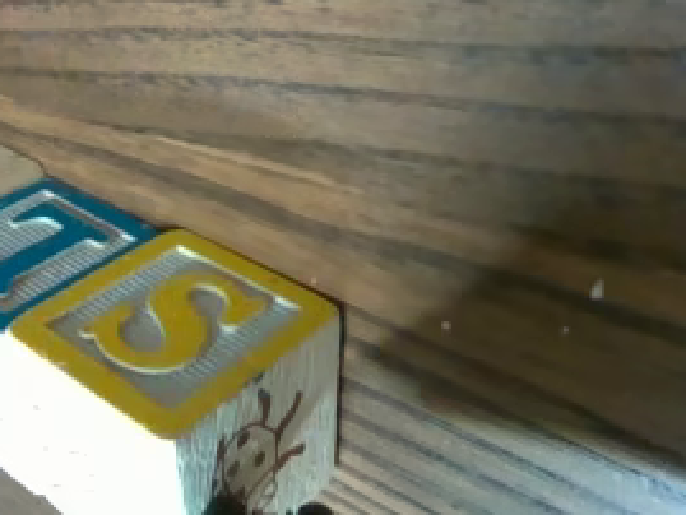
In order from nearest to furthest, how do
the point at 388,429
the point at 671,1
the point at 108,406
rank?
the point at 671,1 < the point at 108,406 < the point at 388,429

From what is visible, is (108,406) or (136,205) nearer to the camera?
(108,406)

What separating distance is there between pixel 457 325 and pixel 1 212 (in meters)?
0.071

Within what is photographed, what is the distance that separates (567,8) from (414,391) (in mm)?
51

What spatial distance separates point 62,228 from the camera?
118 millimetres

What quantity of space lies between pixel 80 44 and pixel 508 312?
0.069m

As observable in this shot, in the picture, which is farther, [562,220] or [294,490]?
[294,490]

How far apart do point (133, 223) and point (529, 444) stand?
0.209 feet

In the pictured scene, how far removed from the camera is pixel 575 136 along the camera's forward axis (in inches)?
2.98

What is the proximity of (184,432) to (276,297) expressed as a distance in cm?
2.6

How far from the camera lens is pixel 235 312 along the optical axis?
0.102m

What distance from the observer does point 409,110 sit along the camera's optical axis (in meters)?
0.085

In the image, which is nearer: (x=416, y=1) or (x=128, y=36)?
(x=416, y=1)

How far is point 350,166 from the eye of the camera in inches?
3.68

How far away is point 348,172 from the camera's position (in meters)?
0.094

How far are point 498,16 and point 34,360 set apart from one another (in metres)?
0.062

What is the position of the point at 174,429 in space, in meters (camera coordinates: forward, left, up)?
(0.084, 0.017, -0.018)

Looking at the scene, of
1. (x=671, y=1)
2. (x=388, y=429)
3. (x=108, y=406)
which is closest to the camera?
(x=671, y=1)

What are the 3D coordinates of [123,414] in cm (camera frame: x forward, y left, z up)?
(8.6, 2.3, -1.6)

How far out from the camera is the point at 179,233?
116 mm

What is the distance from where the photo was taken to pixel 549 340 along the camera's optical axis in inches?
3.45

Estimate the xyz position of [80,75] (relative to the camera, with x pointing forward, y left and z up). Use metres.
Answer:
(0.116, 0.038, 0.026)

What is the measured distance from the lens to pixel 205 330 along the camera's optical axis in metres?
0.099
